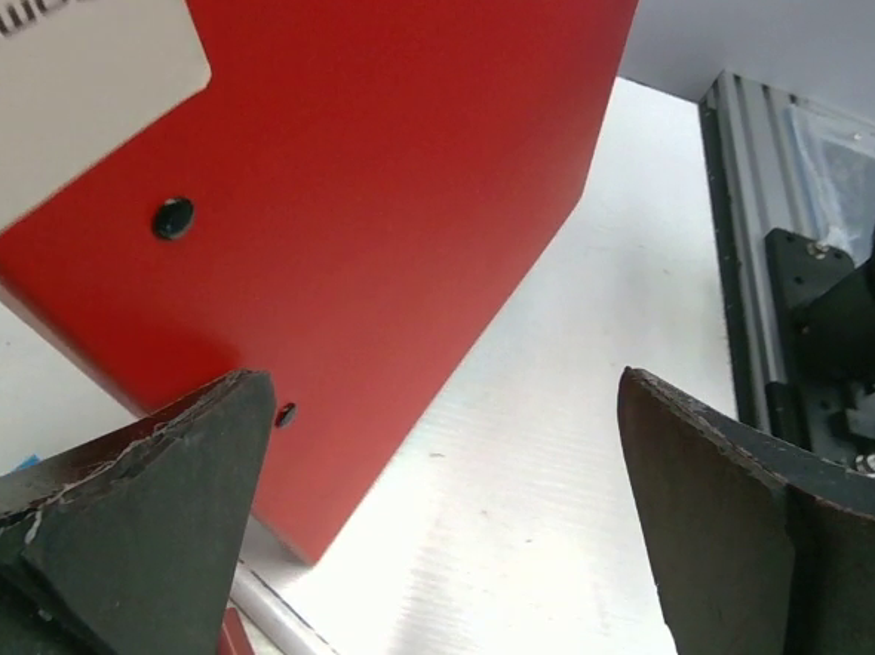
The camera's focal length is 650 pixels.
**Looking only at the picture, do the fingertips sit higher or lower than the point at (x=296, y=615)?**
higher

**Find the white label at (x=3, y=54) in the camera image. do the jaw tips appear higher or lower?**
lower

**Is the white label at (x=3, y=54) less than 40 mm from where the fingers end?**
no

